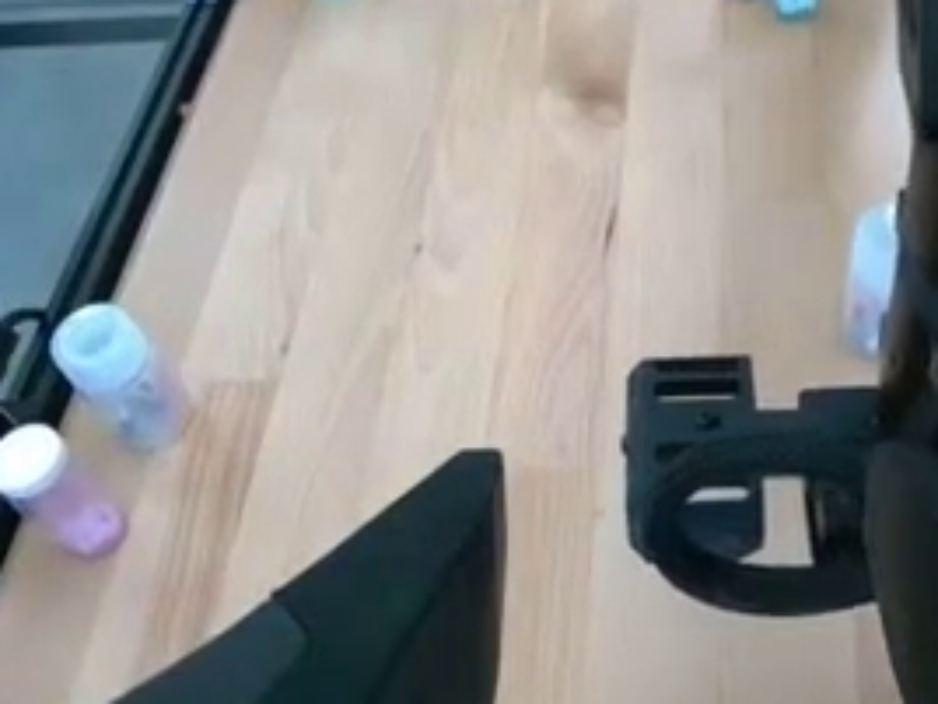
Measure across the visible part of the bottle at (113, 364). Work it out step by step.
Real span ≈ 6.8 cm
Endpoints: (69, 315), (176, 436)
Span in pixels = √((176 − 69)² + (436 − 315)²) = 162 px
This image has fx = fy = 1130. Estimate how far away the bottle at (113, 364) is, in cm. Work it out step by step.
Depth = focal length × real span ÷ span in pixels = 1130 × 6.8 ÷ 162 = 47.4 cm
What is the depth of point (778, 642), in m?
0.39
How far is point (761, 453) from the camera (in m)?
0.27
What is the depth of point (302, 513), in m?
0.45
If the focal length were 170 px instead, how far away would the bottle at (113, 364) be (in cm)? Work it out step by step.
Depth = focal length × real span ÷ span in pixels = 170 × 6.8 ÷ 162 = 7.1 cm
